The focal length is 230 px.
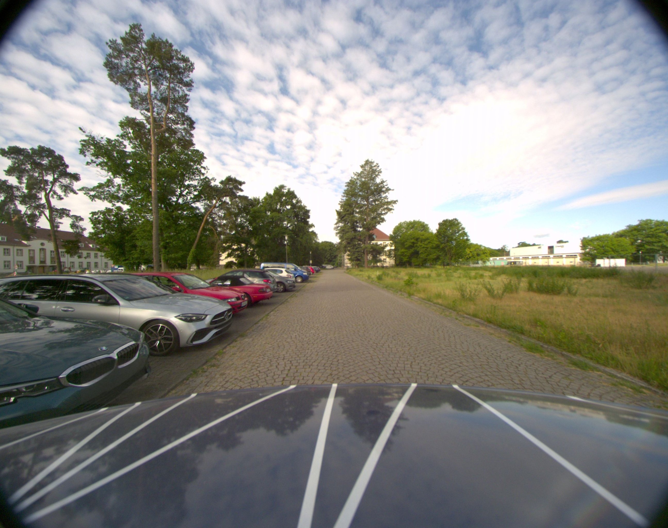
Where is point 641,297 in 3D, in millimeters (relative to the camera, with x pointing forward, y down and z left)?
(8763, 1158, -11440)

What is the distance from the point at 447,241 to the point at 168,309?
5638 centimetres

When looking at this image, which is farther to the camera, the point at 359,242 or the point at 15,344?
the point at 359,242

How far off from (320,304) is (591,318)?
8.44m

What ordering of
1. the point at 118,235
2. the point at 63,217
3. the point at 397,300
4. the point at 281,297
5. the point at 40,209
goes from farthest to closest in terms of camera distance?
the point at 118,235
the point at 63,217
the point at 40,209
the point at 281,297
the point at 397,300

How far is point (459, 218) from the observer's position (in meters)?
52.3

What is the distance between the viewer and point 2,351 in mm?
2309

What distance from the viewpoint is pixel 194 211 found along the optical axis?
43292 mm

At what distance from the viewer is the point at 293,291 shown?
1554 cm

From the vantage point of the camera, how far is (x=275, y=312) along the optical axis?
902cm

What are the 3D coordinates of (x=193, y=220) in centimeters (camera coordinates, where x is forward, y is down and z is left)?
(4504, -886, 2714)

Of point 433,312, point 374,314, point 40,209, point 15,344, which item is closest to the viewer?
point 15,344

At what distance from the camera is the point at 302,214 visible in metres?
71.1

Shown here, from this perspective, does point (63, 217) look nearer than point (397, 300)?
No

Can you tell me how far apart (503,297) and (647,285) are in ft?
30.6

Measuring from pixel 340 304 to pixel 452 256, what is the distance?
51132mm

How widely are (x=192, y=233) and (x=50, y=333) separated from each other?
4748 centimetres

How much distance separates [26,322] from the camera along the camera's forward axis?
309 cm

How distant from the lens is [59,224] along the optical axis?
4042 centimetres

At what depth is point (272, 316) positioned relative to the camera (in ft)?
27.4

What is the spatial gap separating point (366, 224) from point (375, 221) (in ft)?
7.70

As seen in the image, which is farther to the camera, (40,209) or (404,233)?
(404,233)

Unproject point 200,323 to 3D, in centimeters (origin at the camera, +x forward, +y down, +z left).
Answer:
(444, 107, 255)
